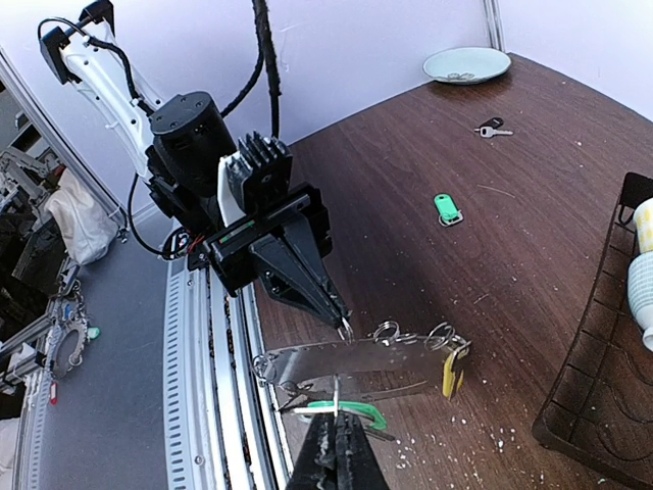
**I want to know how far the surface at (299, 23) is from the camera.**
Roughly 59.9 centimetres.

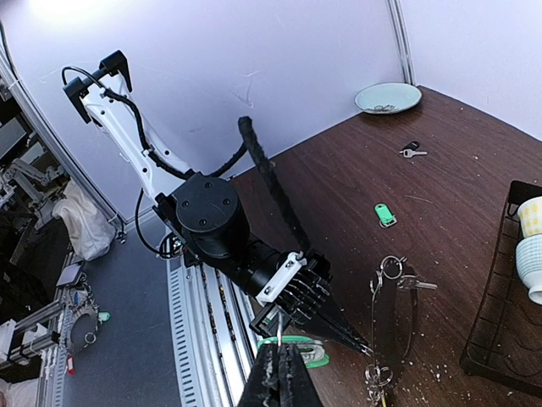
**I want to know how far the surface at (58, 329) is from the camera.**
Roughly 55.9 centimetres.

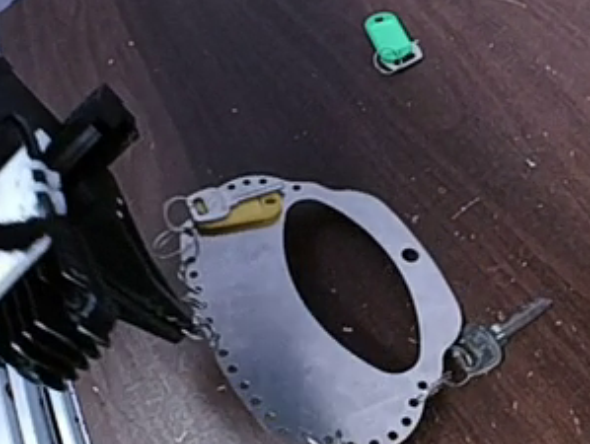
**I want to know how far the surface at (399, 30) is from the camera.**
Roughly 42.2 centimetres.

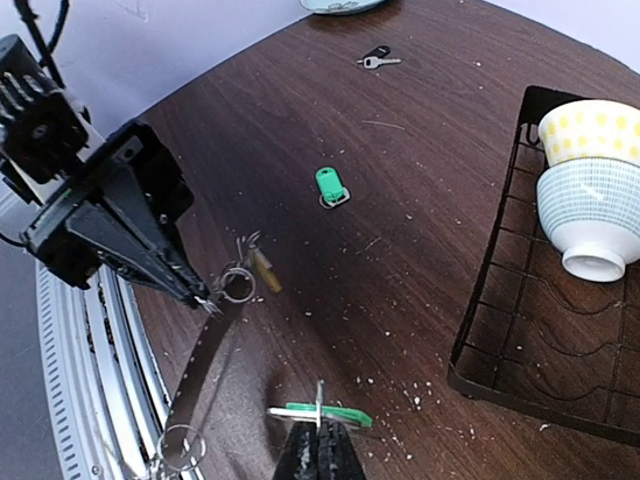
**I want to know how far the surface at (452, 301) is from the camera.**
Roughly 31.7 centimetres.

